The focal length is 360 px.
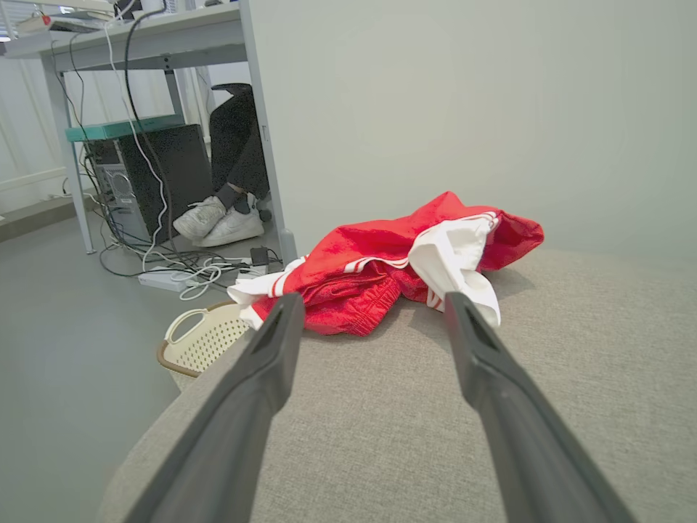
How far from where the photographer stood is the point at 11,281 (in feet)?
5.313

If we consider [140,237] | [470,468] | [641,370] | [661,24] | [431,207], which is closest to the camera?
[470,468]

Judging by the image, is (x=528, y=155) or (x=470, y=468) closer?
(x=470, y=468)

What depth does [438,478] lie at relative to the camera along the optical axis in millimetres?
202

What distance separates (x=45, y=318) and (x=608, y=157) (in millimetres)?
1758

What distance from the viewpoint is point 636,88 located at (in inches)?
22.38

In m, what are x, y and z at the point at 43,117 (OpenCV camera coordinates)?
(-1.920, -0.909, 2.356)

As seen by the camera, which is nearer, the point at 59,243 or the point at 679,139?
the point at 679,139

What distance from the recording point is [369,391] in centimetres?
26.8

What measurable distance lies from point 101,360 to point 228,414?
1.246 meters

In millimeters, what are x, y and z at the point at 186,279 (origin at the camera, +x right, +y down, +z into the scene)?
(-622, 70, 1421)

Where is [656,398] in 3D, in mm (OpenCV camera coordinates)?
(215, 96, 219)

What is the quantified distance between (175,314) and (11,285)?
0.921 meters

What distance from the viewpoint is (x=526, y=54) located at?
62.2cm

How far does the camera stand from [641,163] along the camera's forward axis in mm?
607

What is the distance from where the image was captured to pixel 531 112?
0.657 meters

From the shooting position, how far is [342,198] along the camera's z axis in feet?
3.009

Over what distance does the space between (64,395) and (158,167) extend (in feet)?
3.237

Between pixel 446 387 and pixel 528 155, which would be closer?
pixel 446 387

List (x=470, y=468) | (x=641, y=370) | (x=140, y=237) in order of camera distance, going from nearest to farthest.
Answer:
1. (x=470, y=468)
2. (x=641, y=370)
3. (x=140, y=237)

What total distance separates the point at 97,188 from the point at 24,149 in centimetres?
113.8

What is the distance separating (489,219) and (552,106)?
506 millimetres

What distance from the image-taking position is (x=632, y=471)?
182 millimetres
